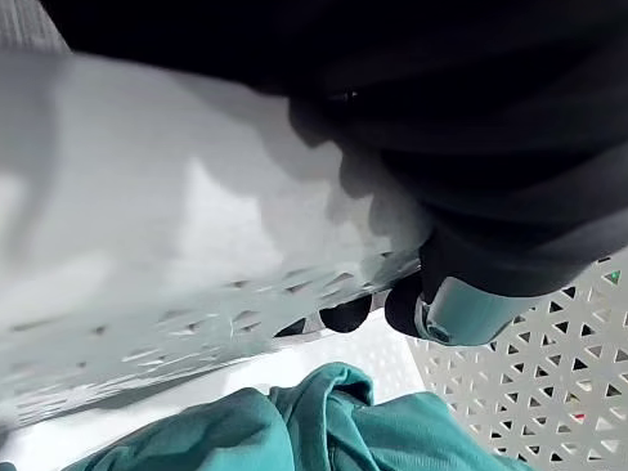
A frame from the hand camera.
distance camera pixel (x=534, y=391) Maybe 0.232 metres.
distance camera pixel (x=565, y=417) Maybe 0.218 metres.
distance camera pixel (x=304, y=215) Maybe 0.059 metres.
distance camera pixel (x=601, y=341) Maybe 0.204 metres.
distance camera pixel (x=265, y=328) Maybe 0.104 metres.
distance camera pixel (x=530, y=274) Maybe 0.068 metres.
